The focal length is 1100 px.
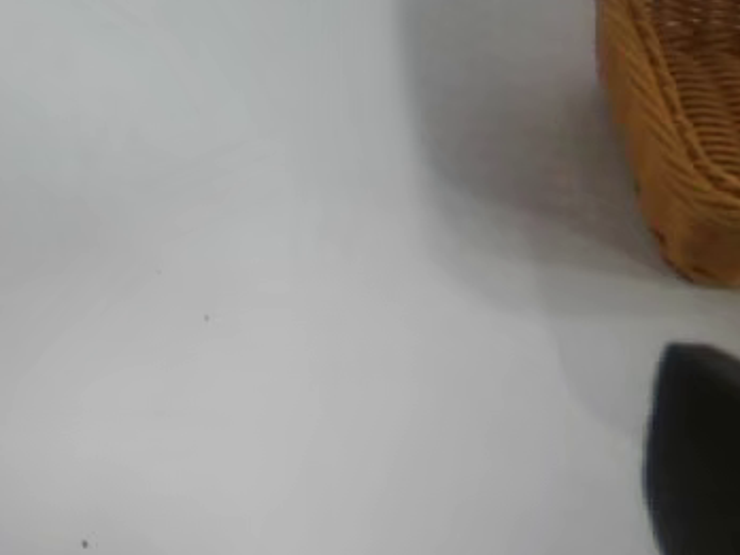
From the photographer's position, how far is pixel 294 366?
0.410 meters

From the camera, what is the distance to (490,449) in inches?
15.78

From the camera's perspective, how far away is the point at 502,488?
0.392 metres

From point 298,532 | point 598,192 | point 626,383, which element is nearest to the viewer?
point 298,532

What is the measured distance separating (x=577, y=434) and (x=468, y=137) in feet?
0.487

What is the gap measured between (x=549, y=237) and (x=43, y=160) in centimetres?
21.5

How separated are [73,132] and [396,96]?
14.7 centimetres

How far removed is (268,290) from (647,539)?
6.37 inches

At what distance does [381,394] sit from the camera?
408mm

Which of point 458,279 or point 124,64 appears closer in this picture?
point 458,279

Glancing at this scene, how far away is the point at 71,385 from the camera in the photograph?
0.394m

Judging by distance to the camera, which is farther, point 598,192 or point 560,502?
point 598,192

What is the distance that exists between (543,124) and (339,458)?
0.638 feet

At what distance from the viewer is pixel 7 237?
1.411ft

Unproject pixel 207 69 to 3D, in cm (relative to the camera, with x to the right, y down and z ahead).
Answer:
(-7.5, -9.6, 50.0)

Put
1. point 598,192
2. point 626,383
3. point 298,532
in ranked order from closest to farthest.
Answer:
point 298,532, point 626,383, point 598,192

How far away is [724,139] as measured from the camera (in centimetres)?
49.2

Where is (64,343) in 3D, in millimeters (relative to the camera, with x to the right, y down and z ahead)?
(-113, 25, 405)

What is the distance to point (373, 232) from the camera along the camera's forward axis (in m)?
0.453

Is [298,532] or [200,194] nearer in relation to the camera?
[298,532]

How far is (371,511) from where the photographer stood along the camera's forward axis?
381 mm

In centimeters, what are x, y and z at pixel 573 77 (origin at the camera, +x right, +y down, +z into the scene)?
(9.6, -9.5, 52.2)

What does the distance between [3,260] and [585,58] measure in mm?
288
